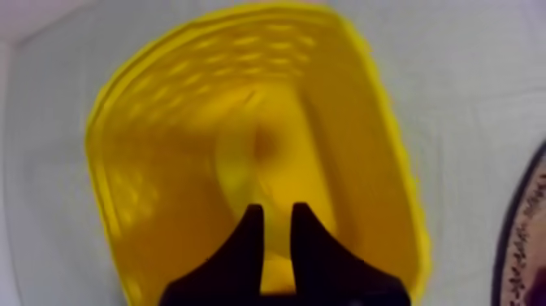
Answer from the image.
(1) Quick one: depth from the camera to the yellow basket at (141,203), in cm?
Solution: 23 cm.
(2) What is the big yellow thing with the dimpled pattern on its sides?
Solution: It is a yellow basket or bin, seen from above.
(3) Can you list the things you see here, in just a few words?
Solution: Yellow basket, pale elongated object, dark-rimmed patterned item, gripper fingers, light surface.
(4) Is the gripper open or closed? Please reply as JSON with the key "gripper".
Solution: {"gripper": "open"}
